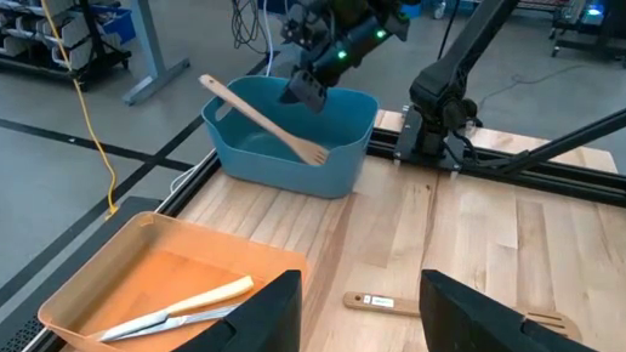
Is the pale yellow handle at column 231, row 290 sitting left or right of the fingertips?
Left.
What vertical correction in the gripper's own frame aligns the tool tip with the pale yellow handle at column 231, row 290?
Down 0.202 m.
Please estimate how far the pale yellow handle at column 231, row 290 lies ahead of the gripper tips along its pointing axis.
Around 0.351 m.
